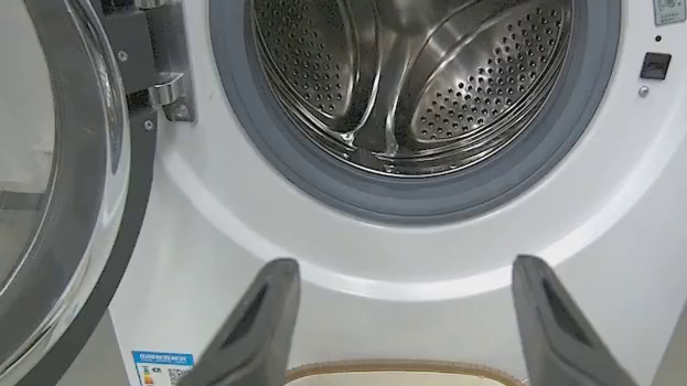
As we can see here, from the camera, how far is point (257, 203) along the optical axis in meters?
0.53

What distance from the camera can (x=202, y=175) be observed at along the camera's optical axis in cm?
52.5

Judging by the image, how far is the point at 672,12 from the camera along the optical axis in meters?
0.41

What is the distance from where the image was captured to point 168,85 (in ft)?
1.53

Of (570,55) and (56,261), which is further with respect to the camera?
(570,55)

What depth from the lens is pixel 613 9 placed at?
41.6 centimetres

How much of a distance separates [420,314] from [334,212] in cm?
13.9

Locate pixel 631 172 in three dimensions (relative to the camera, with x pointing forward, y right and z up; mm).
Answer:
(468, 264, 20)

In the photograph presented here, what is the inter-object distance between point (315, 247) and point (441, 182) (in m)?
0.14

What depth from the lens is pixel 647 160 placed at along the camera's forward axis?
0.46m

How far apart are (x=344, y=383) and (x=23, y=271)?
32.3 centimetres

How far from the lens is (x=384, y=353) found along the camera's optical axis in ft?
1.88

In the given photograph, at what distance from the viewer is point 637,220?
1.540 ft

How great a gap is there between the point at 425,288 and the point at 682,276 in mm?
259

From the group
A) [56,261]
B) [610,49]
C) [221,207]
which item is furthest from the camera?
[221,207]

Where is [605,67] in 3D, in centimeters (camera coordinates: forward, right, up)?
(43.6, 22.0, 10.6)

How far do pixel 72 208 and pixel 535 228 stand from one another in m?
0.38

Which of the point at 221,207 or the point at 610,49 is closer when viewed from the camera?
the point at 610,49

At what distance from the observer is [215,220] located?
529mm

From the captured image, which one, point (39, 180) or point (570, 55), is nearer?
point (39, 180)

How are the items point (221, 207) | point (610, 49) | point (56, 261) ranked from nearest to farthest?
1. point (56, 261)
2. point (610, 49)
3. point (221, 207)

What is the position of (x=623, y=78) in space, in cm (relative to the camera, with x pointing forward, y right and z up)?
(43.9, 23.7, 9.8)

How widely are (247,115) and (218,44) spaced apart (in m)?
0.06
